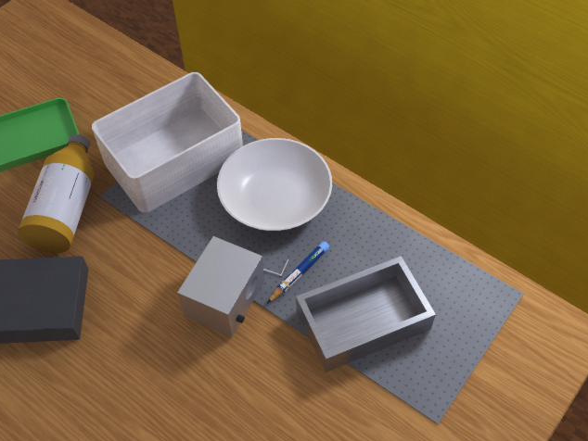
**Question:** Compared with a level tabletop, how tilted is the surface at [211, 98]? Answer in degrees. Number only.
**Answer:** 90

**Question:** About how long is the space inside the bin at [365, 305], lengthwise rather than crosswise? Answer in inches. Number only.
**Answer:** 5

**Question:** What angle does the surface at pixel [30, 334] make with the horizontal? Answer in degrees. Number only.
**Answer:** 89

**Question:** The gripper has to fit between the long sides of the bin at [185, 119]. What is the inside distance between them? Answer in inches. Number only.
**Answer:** 5

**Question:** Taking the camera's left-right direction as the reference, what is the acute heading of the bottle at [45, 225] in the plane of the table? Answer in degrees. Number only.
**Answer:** 83

